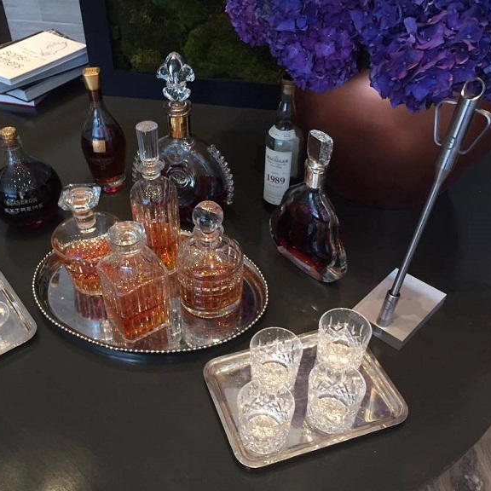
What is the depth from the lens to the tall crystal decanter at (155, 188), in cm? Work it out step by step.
Opposite edges: (156, 122), (168, 272)
Actual span across the line of sight ≈ 22.1 cm
Span in the image = √((168 - 156)² + (272 - 122)²) = 150 px
Focal length ≈ 550 px
Depth = focal length × actual span / span in the image = 550 × 22.1 / 150 = 81.0 cm
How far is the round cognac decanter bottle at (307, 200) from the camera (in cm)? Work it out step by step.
Opposite edges: (310, 130), (328, 282)
Actual span across the line of sight ≈ 22.0 cm
Span in the image = √((328 - 310)² + (282 - 130)²) = 153 px
Depth = focal length × actual span / span in the image = 550 × 22.0 / 153 = 79.1 cm
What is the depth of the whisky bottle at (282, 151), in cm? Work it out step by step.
Opposite edges: (287, 79), (274, 207)
Actual span across the line of sight ≈ 19.7 cm
Span in the image = √((287 - 274)² + (207 - 79)²) = 129 px
Depth = focal length × actual span / span in the image = 550 × 19.7 / 129 = 84.0 cm
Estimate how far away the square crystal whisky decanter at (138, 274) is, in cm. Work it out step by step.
Opposite edges: (119, 221), (145, 337)
Actual span across the line of sight ≈ 15.5 cm
Span in the image = √((145 - 119)² + (337 - 221)²) = 119 px
Depth = focal length × actual span / span in the image = 550 × 15.5 / 119 = 71.6 cm
